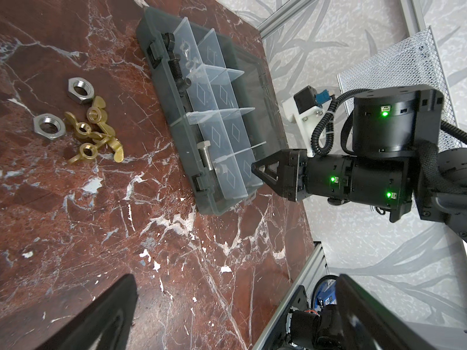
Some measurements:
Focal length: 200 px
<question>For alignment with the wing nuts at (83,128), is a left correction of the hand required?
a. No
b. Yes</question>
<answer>b</answer>
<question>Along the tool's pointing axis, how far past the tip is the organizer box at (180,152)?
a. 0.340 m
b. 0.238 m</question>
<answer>b</answer>
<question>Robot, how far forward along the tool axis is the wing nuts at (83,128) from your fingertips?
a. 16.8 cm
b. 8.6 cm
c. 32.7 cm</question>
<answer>a</answer>
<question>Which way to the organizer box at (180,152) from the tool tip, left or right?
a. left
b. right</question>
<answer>a</answer>
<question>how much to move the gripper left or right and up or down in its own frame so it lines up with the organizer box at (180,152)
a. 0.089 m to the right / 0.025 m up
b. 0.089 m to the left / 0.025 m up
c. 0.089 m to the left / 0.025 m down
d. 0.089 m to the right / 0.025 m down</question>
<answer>c</answer>
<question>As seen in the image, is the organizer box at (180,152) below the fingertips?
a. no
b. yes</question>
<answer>a</answer>
